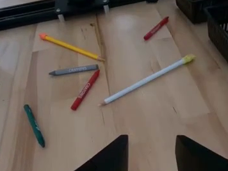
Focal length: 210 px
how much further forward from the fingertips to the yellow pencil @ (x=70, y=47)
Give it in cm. 32.9 centimeters
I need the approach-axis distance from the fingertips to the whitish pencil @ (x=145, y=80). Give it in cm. 23.1 centimeters
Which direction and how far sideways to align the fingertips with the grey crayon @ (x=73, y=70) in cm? 12.3 centimeters to the left
